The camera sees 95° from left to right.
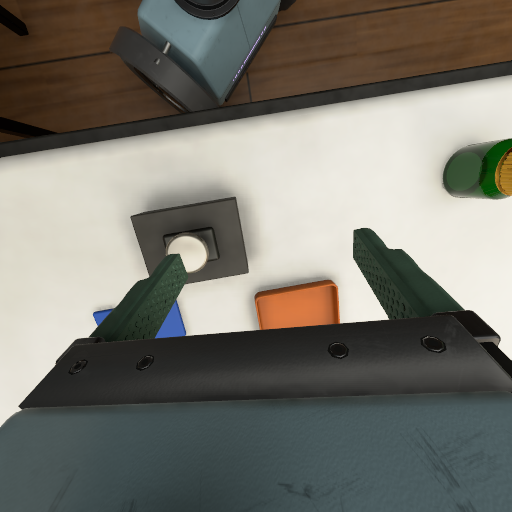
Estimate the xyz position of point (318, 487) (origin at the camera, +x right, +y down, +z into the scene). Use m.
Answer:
(0.009, 0.035, 0.035)

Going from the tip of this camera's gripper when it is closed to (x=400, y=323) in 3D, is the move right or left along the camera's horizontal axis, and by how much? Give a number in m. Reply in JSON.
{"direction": "right", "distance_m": 0.031}

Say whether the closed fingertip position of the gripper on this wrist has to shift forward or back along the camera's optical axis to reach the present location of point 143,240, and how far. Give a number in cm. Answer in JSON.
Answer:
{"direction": "forward", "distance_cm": 13.9}

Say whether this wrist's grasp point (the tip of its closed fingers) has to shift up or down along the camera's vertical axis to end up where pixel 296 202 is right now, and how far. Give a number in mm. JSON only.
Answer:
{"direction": "up", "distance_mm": 77}

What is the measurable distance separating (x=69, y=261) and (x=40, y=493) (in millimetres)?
380

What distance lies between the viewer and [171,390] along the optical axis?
2.15 inches

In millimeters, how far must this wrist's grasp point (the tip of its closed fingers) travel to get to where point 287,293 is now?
237

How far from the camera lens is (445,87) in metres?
0.317

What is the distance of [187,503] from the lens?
0.036m

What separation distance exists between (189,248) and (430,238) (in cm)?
36.7

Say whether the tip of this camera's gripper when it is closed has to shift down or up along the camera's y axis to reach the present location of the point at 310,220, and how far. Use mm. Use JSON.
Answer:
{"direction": "up", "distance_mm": 52}

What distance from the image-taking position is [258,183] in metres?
0.327

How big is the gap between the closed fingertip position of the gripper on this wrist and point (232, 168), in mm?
207

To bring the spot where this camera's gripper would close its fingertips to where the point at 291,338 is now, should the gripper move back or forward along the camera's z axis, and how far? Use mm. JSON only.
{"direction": "back", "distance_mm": 91}

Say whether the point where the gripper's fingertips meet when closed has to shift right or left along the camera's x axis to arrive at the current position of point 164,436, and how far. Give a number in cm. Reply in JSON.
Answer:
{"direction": "left", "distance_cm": 2.3}

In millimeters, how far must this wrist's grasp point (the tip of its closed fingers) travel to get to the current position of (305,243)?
217

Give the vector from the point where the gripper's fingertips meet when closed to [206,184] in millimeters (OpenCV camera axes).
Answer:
(-73, -98, 170)

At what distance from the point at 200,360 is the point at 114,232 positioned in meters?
0.335

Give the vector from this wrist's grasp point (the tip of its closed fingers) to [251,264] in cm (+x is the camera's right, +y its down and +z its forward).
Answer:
(-1.2, 1.4, 20.9)

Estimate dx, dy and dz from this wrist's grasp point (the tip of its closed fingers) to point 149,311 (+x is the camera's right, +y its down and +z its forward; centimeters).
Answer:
(-5.8, 2.8, -3.6)
